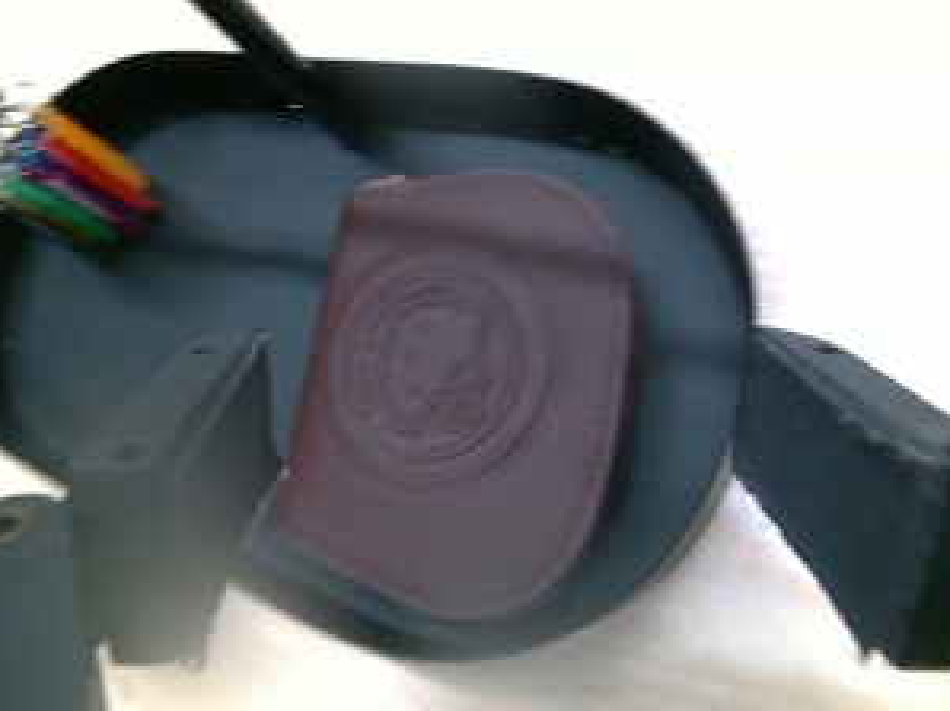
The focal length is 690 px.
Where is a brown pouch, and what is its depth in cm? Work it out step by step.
Pixel: (470, 393)
Opposite edges: (421, 613), (516, 174)
Size in pixels = √((516 − 421)² + (613 − 174)²) = 449 px
Real size ≈ 11.7 cm
Distance = focal length × real size ÷ size in pixels = 690 × 11.7 ÷ 449 = 18.0 cm
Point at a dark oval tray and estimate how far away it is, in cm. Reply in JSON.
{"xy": [65, 323], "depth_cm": 27.4}
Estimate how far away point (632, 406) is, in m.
0.173
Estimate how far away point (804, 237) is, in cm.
17.4
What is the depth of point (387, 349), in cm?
19.4
